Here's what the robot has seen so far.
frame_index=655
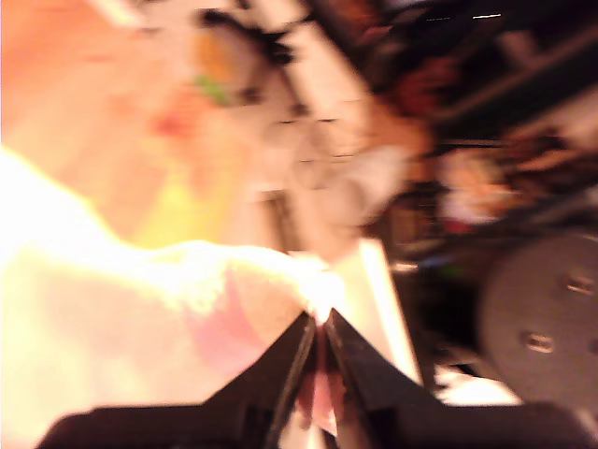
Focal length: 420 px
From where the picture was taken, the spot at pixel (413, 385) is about 86 millimeters away.
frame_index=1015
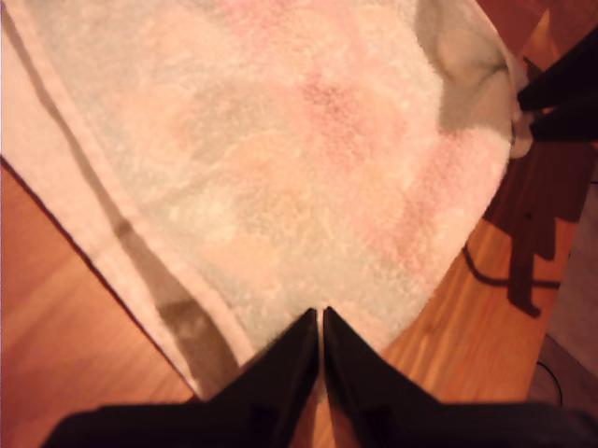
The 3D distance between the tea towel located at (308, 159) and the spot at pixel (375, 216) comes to 34 millimeters.
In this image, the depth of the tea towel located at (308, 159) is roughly 163 millimeters.
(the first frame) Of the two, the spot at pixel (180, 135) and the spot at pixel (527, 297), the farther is the spot at pixel (180, 135).
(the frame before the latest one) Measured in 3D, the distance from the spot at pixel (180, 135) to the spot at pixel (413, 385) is 488 millimeters.
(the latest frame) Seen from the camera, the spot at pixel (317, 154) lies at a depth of 166 millimeters.
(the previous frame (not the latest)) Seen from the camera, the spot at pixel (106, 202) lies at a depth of 404 millimeters.
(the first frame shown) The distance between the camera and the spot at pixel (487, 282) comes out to 153 millimeters.
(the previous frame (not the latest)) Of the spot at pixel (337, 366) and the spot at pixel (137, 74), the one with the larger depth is the spot at pixel (137, 74).
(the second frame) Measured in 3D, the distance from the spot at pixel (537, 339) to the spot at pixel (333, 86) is 155 millimeters.
